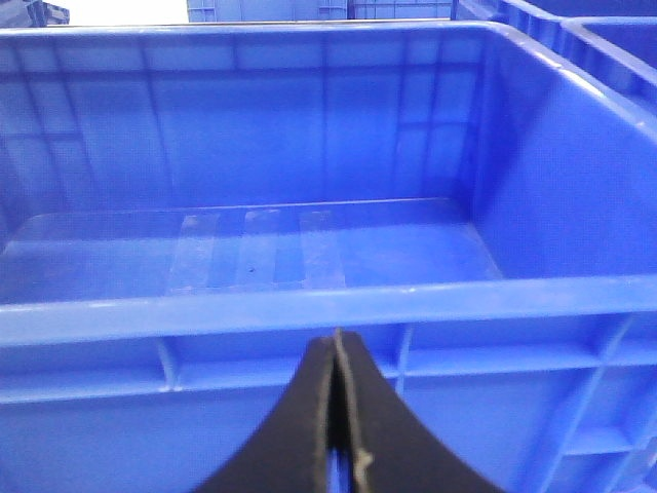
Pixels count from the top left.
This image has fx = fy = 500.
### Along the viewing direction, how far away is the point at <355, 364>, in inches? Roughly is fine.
Roughly 4 inches from the viewpoint.

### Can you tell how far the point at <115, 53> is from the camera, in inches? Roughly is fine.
I'd say 15 inches.

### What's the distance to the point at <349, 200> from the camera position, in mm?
The camera is 466 millimetres from the point at <349, 200>.

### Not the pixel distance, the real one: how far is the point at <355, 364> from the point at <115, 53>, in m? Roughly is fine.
approx 0.36 metres

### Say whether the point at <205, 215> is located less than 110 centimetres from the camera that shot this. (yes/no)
Yes

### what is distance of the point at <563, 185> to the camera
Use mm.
Estimated at 297 millimetres.

